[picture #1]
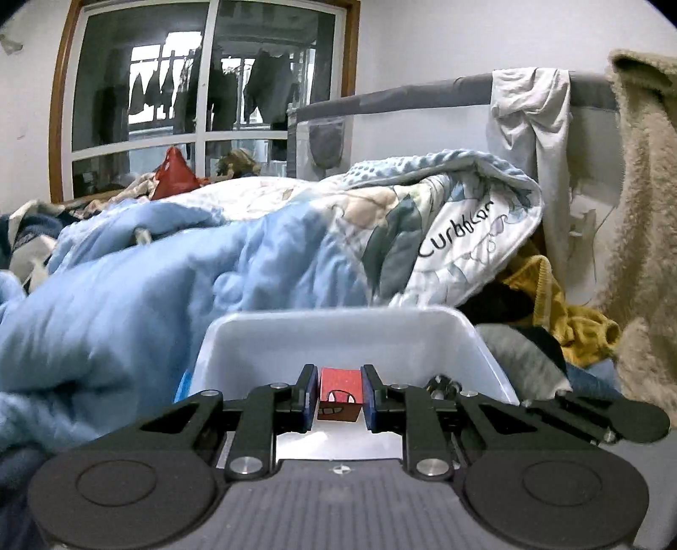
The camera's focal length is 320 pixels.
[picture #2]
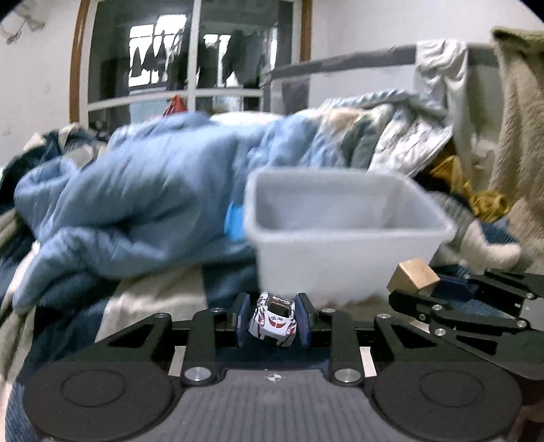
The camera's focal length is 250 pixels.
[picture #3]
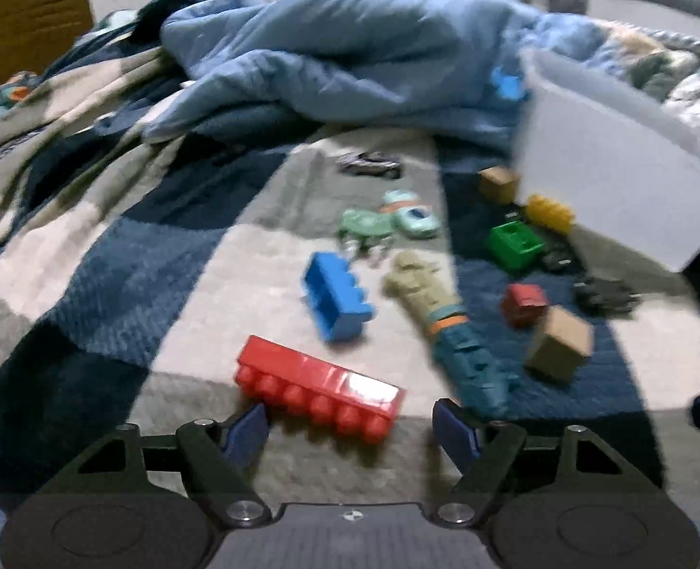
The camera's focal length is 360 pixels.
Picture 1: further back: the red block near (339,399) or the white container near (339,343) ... the white container
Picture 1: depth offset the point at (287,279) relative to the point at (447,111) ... -24.2 centimetres
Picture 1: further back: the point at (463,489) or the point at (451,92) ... the point at (451,92)
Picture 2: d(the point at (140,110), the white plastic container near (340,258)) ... 241.7 centimetres
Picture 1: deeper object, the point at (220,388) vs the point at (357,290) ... the point at (357,290)
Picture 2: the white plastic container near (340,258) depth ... 28.0 centimetres
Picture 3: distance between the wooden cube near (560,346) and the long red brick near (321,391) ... 12.9 centimetres
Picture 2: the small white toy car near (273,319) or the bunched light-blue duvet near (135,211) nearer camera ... the small white toy car
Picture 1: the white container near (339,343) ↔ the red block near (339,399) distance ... 20.9 centimetres
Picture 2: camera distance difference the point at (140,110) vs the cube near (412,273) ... 172.6 centimetres
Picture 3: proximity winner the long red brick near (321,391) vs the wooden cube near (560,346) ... the long red brick
